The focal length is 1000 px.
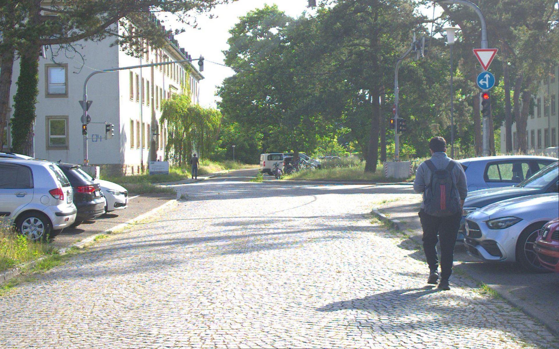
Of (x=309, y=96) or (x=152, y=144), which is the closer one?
(x=309, y=96)

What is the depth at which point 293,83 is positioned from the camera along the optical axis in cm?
7428

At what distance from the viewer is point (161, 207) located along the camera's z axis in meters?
30.1

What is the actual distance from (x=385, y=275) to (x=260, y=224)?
29.8ft

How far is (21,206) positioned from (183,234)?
3302 mm

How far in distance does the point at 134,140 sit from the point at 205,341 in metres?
61.1

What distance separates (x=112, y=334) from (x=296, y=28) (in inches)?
2651

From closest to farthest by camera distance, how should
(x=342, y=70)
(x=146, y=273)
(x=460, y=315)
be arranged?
(x=460, y=315), (x=146, y=273), (x=342, y=70)

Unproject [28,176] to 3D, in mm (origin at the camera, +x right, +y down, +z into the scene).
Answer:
(-4406, 88, 17630)

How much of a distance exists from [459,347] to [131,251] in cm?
908

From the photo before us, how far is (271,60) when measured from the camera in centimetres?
7705

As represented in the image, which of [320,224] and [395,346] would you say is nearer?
[395,346]

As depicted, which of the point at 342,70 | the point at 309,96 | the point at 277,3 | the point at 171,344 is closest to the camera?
the point at 171,344

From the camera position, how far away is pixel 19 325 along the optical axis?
9.29 m

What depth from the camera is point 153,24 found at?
4086 centimetres

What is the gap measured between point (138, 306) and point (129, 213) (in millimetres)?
16686

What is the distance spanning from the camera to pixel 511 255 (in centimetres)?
1277

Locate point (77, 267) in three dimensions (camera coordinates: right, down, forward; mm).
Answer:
(-2905, 1384, 14438)

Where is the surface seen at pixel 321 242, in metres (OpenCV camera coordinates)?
(0.76, 1.23, 17.28)

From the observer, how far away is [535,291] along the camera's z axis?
11.4 m

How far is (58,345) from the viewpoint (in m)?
8.07

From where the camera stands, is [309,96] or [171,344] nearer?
[171,344]

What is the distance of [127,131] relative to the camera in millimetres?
66485
